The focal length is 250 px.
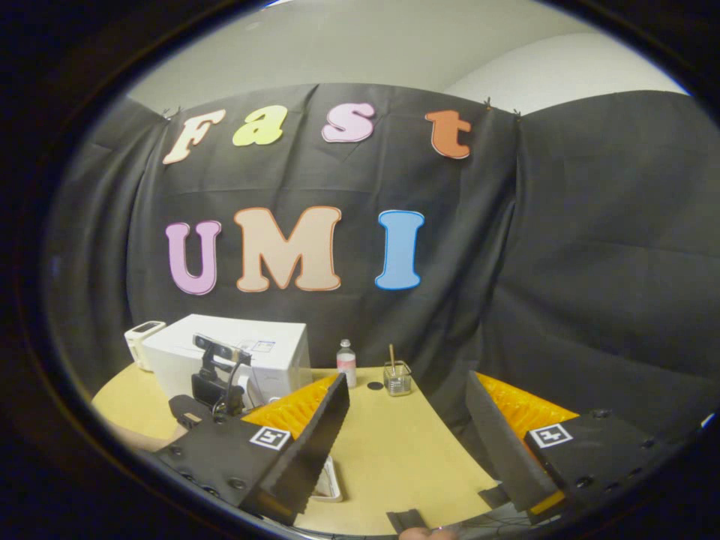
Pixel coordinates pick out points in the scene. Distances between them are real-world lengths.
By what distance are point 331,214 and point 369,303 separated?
38.0 centimetres

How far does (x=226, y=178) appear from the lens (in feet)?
2.494

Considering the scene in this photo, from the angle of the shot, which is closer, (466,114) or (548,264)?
(548,264)

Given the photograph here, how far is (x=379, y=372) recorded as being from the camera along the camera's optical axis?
866 mm

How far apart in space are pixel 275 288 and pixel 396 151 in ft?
2.340

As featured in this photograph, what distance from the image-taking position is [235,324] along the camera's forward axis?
2.194ft

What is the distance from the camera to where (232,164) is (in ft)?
2.481

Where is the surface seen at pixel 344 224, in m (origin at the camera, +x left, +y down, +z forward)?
(0.056, -0.177, 0.821)

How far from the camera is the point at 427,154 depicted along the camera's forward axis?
805mm

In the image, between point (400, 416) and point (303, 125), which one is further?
point (303, 125)

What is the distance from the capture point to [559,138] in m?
0.544

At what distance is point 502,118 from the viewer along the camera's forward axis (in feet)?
2.496

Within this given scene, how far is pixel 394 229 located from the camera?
83.6 cm

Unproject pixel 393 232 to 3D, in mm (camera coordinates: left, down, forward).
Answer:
(-116, -150, 838)

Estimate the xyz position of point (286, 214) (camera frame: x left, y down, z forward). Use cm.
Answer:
(26.2, -21.6, 80.0)

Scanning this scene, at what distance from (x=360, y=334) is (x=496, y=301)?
579 millimetres

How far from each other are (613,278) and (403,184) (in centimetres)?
79.3

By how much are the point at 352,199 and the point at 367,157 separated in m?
0.197

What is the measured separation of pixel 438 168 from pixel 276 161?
2.014ft

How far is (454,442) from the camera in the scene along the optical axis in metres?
0.442
